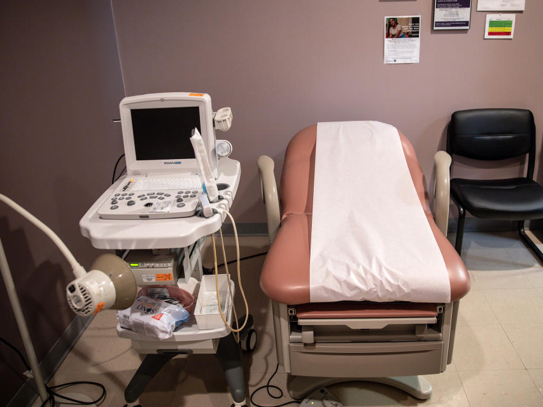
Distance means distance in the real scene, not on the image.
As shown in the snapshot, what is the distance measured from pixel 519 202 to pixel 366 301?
1183 mm

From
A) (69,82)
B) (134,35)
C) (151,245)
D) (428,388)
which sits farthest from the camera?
(134,35)

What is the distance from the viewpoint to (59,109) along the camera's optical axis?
194 centimetres

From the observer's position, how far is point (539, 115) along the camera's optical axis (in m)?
2.50

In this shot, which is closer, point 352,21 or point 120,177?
point 120,177

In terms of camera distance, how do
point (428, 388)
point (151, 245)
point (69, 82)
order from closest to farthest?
point (151, 245), point (428, 388), point (69, 82)

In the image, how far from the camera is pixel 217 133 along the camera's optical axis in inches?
101

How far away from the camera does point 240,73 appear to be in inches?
98.6

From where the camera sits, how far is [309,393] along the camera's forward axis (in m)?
1.67

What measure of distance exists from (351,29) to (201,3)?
808 mm

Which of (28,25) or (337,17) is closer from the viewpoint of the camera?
(28,25)

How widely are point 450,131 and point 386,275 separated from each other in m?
1.40

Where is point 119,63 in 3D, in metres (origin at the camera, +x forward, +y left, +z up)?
(2.52, 0.86, 0.79)

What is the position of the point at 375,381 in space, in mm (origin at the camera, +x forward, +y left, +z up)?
(1720, -397, -684)

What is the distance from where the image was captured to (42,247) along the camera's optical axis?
1.81 metres

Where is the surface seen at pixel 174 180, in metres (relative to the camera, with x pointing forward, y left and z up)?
(1.59, 0.35, 0.08)

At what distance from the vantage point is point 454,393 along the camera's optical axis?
1661 mm

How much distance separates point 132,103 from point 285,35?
1151 mm

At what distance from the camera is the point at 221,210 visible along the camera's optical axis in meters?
1.38

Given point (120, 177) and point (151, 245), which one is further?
point (120, 177)

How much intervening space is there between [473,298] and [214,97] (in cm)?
173

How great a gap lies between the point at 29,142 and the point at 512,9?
2374 mm

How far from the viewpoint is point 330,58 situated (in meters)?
2.44
